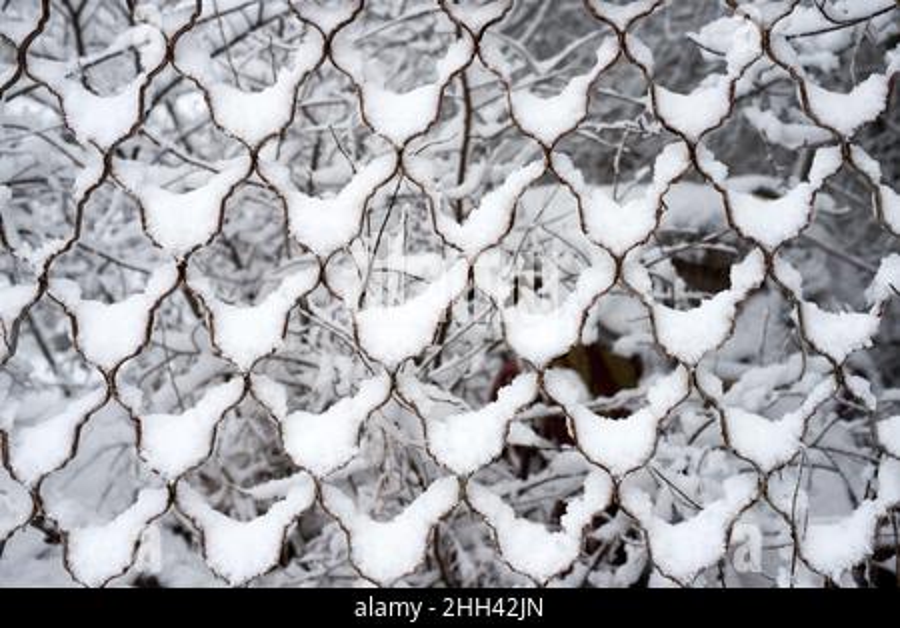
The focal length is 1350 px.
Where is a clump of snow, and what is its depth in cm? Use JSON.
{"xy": [533, 535], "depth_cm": 51.8}
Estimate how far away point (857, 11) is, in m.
0.540
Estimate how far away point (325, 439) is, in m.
0.504
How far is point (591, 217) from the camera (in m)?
0.504
